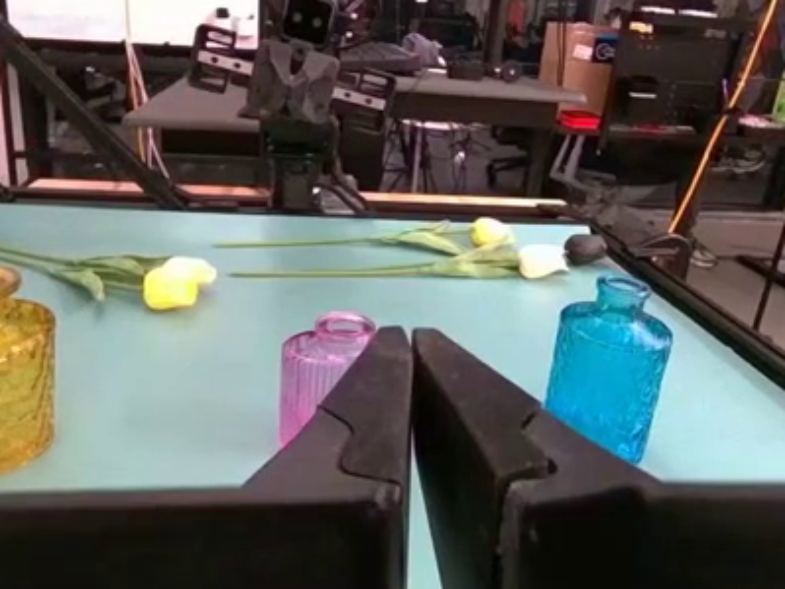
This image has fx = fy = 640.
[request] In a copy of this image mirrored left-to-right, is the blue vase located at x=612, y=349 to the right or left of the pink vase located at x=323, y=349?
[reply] left
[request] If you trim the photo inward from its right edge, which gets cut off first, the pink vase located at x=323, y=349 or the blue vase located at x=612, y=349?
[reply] the blue vase
